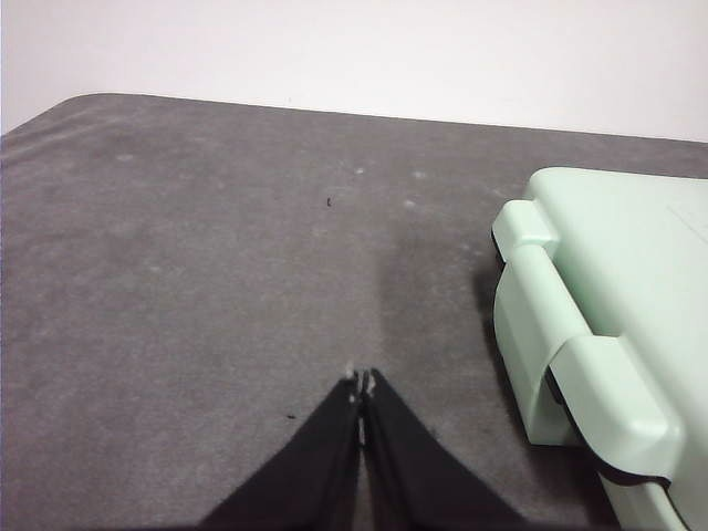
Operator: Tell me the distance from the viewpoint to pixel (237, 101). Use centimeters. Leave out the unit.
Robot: 67.2
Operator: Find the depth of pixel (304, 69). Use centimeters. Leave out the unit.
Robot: 64.8
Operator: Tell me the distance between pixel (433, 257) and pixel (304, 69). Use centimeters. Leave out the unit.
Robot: 37.9
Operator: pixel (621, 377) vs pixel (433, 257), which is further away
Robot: pixel (433, 257)
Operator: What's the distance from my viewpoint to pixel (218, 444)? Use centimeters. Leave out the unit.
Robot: 23.8
